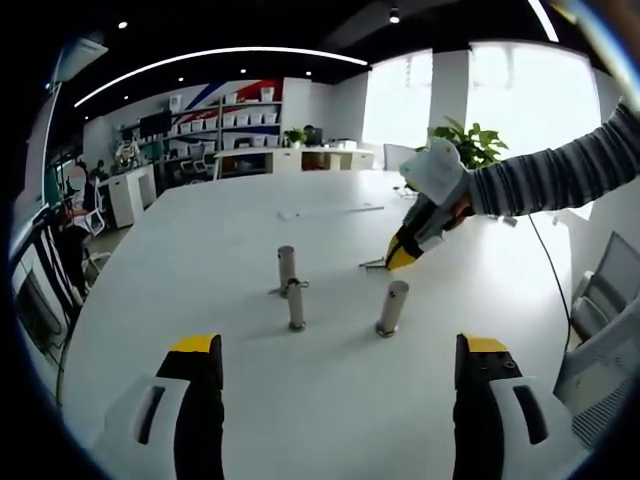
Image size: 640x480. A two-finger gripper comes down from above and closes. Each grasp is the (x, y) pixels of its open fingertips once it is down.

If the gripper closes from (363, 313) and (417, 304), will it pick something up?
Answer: Yes

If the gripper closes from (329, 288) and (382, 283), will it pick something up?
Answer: No

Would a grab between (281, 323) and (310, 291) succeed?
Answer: Yes

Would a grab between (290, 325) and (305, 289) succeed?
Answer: Yes

